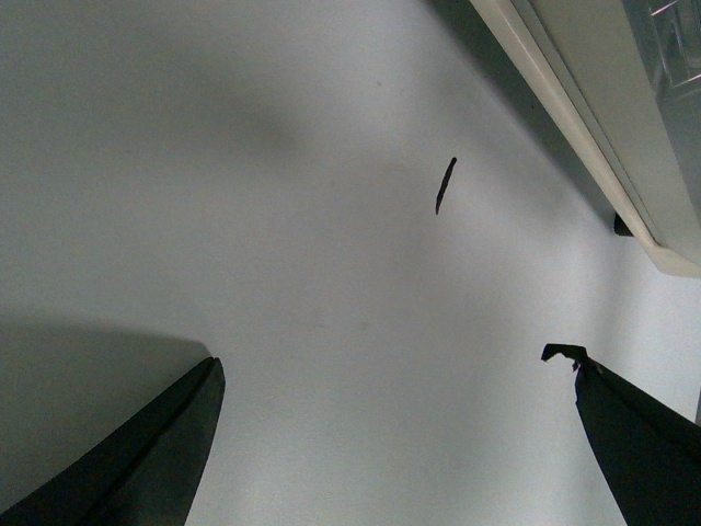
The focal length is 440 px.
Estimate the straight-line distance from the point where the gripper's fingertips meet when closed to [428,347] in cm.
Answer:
6.2

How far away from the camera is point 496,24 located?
123 mm

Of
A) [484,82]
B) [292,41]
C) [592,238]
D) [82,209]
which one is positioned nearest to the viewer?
[82,209]

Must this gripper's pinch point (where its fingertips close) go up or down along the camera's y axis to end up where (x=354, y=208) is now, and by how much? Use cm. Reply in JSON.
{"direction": "up", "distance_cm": 3.9}

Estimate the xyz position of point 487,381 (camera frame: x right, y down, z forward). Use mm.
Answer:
(60, 49, 190)

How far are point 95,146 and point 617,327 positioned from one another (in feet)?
1.095

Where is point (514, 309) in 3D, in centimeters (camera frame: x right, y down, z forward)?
(7.6, 1.9, 20.3)

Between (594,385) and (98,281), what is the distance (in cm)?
10.4

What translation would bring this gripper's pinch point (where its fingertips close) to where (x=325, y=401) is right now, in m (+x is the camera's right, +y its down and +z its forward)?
(-0.016, 0.017, 0.025)

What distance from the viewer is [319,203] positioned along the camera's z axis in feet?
0.395

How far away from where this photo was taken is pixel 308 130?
11.6 centimetres

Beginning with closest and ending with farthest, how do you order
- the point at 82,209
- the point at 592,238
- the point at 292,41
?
1. the point at 82,209
2. the point at 292,41
3. the point at 592,238

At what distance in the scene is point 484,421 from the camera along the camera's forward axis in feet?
0.624

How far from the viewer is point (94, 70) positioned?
0.083m

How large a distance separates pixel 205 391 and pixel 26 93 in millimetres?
63

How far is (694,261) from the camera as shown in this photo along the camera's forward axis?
24.6cm

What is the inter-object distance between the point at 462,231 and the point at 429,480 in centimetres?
9.6

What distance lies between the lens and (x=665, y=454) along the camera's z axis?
7.3 centimetres

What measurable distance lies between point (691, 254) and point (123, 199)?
28.1cm

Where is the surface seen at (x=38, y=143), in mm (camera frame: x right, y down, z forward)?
(-57, -23, 79)

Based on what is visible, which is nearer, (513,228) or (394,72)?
(394,72)

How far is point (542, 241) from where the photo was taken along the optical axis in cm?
21.8

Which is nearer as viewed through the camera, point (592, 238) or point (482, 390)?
point (482, 390)

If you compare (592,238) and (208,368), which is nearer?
(208,368)

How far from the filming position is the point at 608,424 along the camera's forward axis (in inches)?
3.41

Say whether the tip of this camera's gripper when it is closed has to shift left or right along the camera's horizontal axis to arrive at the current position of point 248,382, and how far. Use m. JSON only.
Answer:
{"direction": "left", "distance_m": 0.034}

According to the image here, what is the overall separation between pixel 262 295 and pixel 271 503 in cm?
5.6
